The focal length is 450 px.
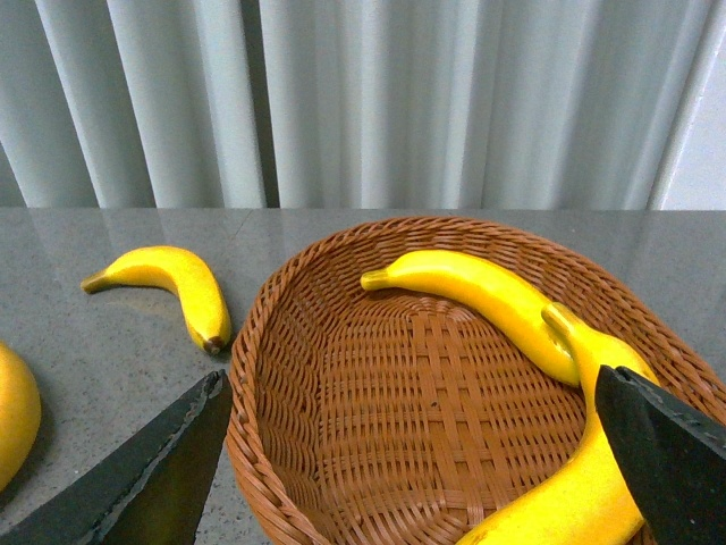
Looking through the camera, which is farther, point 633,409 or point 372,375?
point 372,375

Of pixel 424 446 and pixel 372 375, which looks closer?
pixel 424 446

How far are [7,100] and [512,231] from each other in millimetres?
627

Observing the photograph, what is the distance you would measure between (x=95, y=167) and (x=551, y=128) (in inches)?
23.80

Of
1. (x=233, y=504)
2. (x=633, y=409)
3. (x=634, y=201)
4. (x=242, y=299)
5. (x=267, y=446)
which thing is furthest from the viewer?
(x=634, y=201)

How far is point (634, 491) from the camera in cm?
8.9

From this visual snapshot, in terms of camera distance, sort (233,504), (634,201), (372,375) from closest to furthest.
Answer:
(233,504) < (372,375) < (634,201)

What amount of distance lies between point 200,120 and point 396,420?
1.685ft

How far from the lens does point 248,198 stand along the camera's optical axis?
0.624 m

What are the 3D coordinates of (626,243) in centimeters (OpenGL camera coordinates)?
(30.6, 4.0, -52.2)

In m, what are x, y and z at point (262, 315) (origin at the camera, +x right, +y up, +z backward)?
(-0.063, -0.023, -0.280)

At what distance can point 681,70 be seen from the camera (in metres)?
0.538

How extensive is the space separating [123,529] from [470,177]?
606 mm

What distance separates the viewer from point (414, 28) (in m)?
0.543

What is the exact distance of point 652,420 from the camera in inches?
3.26

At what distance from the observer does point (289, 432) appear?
0.804 feet

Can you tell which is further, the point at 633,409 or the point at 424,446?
the point at 424,446

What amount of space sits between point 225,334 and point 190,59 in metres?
0.417

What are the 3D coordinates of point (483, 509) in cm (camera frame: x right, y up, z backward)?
(6.0, -11.6, -22.6)

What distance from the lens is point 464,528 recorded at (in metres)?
0.218

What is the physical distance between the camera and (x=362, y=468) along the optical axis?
24.6 centimetres

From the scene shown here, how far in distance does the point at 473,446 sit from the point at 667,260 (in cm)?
36.7

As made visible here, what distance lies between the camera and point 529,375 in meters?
0.309
